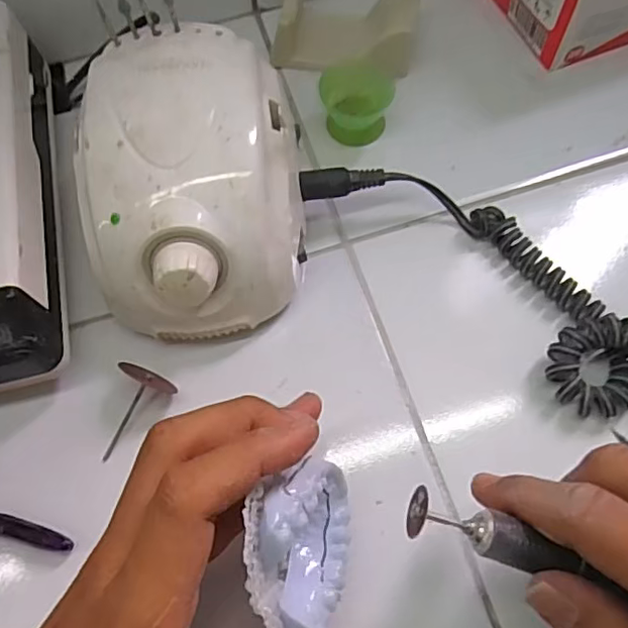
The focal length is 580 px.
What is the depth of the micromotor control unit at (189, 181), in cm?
29.4
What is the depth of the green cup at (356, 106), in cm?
35.2
